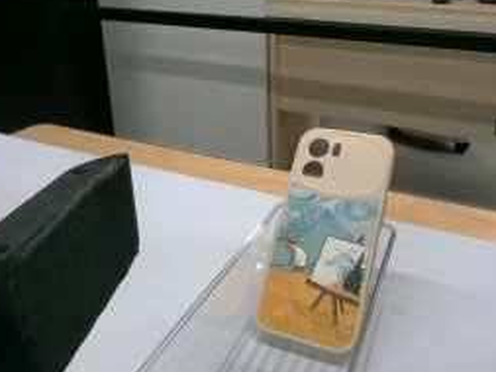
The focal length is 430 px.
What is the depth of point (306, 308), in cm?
30.9
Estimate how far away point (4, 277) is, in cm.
5.7
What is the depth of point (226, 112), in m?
1.742
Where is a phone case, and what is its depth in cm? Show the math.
Position in the image: (320, 261)
Edge pixels: (303, 341), (353, 133)
Span in the image = √((353 - 303)² + (341 - 133)²) = 214 px
Physical span ≈ 16.4 cm
Distance = focal length × physical span / span in the image = 430 × 16.4 / 214 = 33.0 cm
